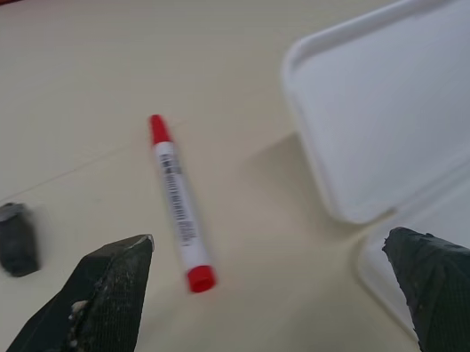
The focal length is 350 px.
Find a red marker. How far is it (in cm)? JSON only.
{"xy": [194, 253], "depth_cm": 17.3}
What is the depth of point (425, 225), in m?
0.177
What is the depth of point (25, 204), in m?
0.200
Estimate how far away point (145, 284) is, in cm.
9.6
